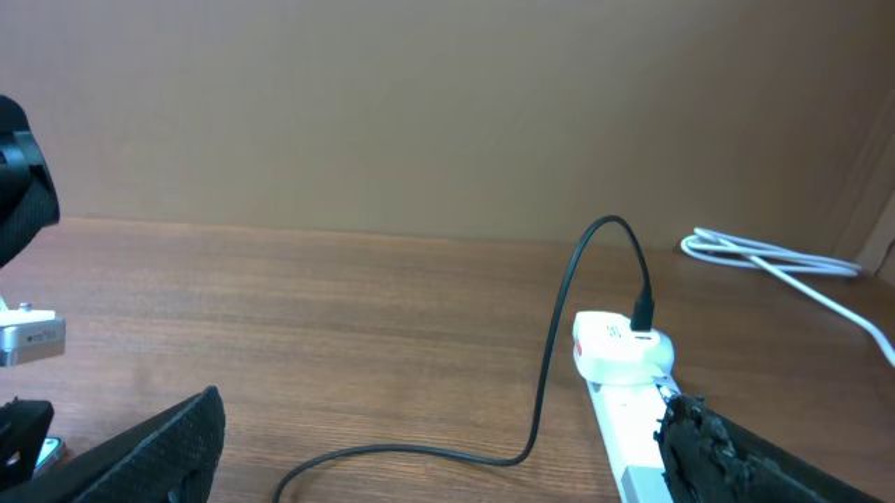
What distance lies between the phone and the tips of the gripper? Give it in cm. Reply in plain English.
Right now, the phone is 33.5 cm from the gripper tips.
